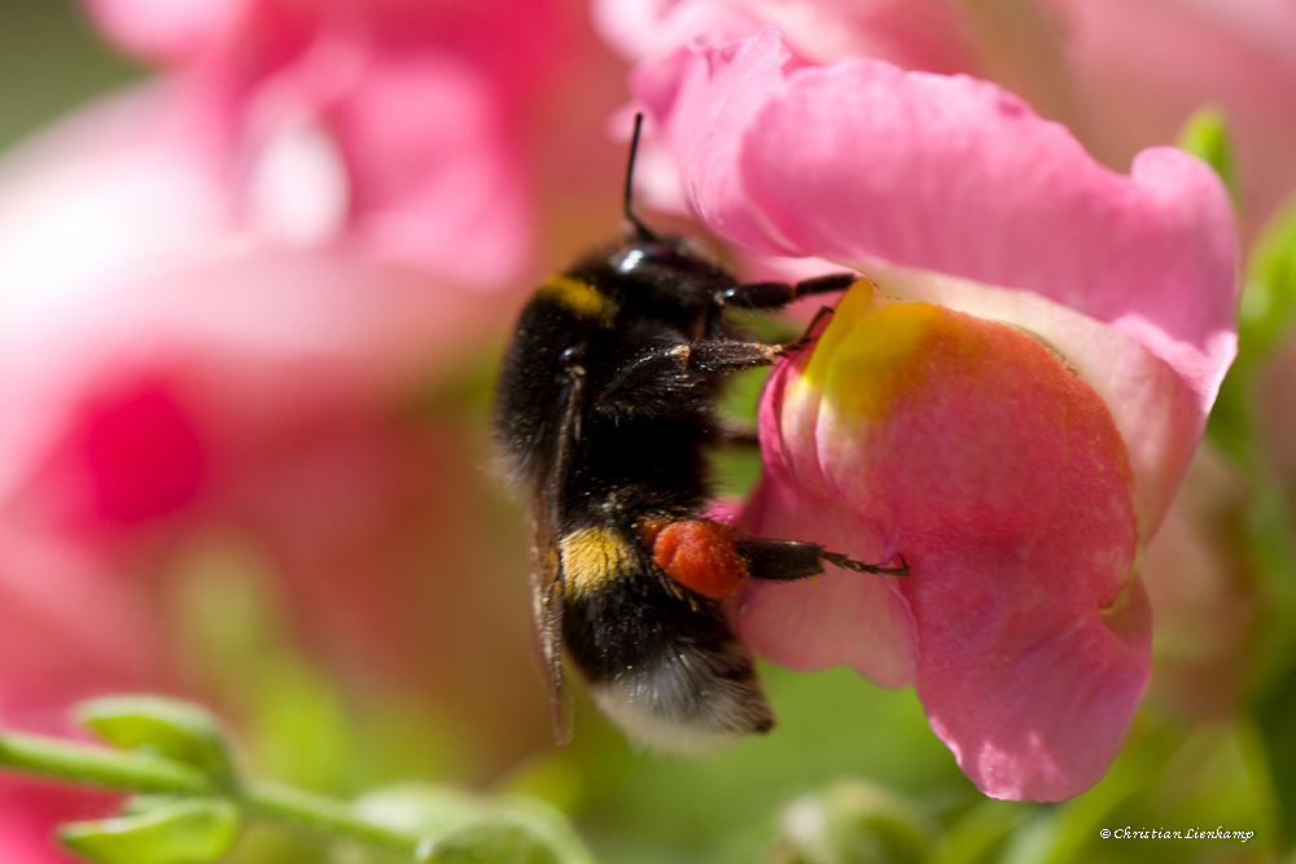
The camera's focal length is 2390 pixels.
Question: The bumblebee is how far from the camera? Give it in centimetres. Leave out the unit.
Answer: 8.6

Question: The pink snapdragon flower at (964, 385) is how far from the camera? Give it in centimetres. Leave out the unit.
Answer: 7.4

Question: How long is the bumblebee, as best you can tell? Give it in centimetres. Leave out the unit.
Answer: 2.3

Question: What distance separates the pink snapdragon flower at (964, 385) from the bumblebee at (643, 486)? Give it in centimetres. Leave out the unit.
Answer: 1.6

